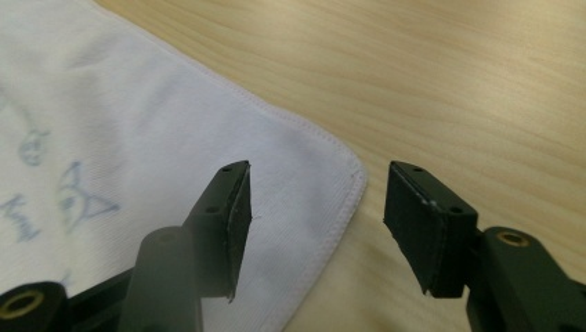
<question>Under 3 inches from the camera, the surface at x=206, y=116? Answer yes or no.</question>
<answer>No</answer>
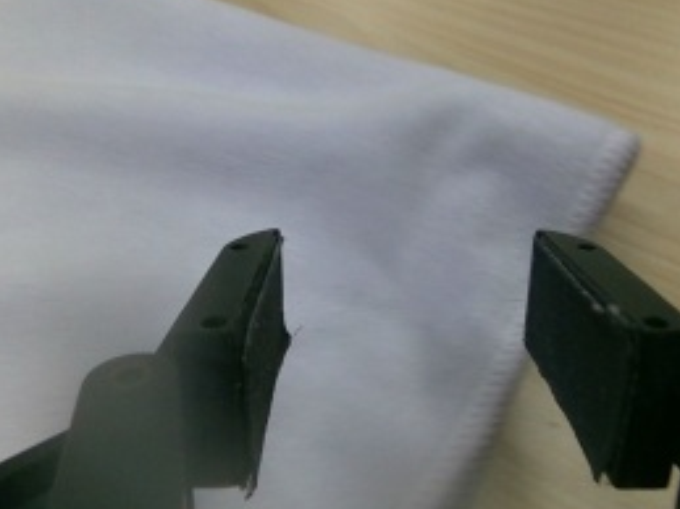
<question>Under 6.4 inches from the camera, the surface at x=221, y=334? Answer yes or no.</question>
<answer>Yes</answer>
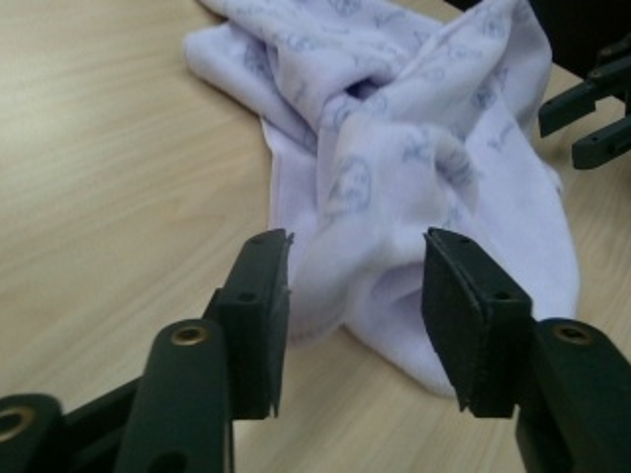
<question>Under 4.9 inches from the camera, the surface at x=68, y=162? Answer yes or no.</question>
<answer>No</answer>
